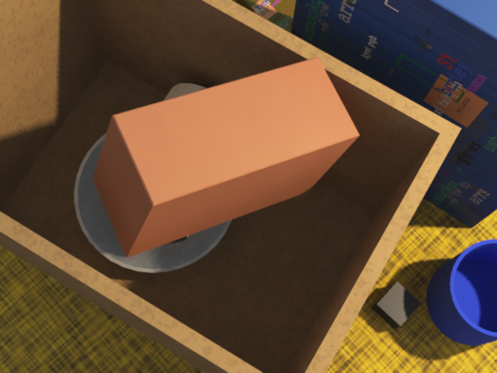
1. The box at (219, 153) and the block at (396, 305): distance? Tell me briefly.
It comes to 27.1 centimeters.
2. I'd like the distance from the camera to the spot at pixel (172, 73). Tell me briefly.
That's 67.5 centimeters.
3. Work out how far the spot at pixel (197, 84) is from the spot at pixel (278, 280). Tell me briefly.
Straight line: 18.2 centimeters.
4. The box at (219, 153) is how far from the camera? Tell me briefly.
46.4 centimeters from the camera.
